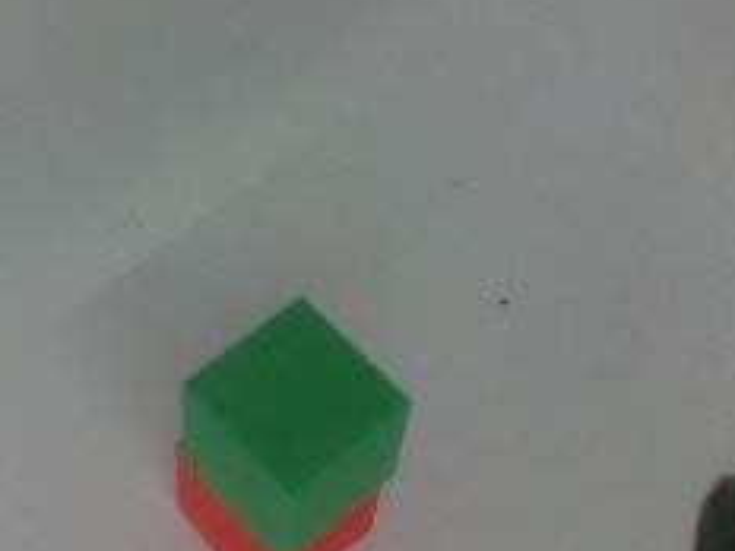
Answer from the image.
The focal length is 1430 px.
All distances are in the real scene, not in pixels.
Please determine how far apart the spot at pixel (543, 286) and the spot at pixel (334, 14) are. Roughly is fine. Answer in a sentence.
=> A string stretched from the spot at pixel (543, 286) to the spot at pixel (334, 14) would measure 181 millimetres.
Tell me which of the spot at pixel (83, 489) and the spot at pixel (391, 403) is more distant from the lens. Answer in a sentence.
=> In this photo, of the spot at pixel (83, 489) and the spot at pixel (391, 403), the more distant one is the spot at pixel (83, 489).
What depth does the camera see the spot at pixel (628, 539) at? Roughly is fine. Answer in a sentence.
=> Seen from the camera, the spot at pixel (628, 539) lies at a depth of 522 millimetres.
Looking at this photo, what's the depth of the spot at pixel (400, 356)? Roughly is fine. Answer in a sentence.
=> From where the picture was taken, the spot at pixel (400, 356) is about 565 millimetres away.
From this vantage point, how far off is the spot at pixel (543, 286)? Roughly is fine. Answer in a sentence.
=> By my estimate, the spot at pixel (543, 286) is 590 millimetres from the camera.
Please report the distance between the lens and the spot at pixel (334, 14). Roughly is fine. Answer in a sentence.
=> Seen from the camera, the spot at pixel (334, 14) lies at a depth of 683 millimetres.
